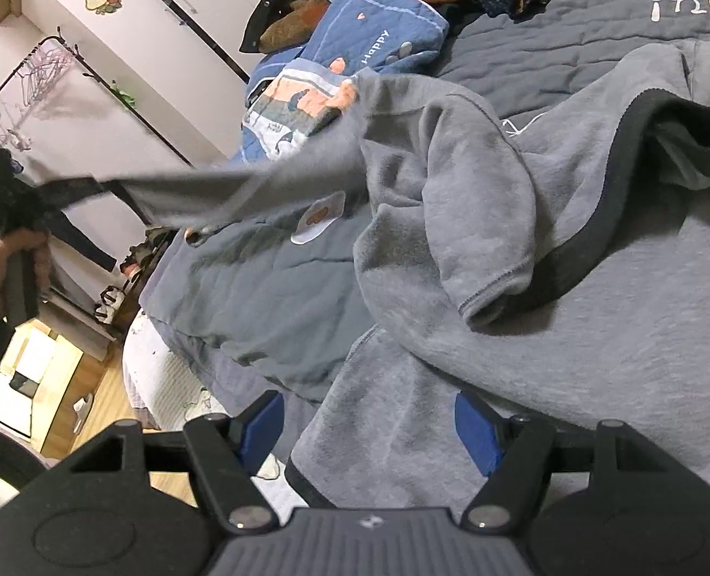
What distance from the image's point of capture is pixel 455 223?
21.7 cm

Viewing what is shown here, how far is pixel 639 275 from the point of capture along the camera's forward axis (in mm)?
179

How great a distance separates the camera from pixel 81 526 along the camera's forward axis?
0.043 m

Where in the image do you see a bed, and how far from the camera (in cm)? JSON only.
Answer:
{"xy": [620, 7], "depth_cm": 32.7}

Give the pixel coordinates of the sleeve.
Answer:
(200, 191)

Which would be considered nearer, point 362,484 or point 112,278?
point 362,484

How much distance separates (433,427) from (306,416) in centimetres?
12.7

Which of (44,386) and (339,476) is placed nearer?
(339,476)

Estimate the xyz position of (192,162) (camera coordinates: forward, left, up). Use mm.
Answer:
(2144, 942, 728)

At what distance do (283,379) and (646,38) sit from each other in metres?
0.490

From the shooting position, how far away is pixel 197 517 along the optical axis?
0.052m

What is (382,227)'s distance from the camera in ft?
0.793

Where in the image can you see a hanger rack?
[19,78]

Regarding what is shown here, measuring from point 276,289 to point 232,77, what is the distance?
196.0cm

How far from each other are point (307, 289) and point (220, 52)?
79.07 inches

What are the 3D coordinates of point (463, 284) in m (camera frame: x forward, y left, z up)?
(0.210, -0.057, 0.002)

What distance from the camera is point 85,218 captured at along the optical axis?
1908mm

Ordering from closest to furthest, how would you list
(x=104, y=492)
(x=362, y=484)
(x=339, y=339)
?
(x=104, y=492) → (x=362, y=484) → (x=339, y=339)

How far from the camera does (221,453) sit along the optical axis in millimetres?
75

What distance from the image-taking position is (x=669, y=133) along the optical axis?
136 mm
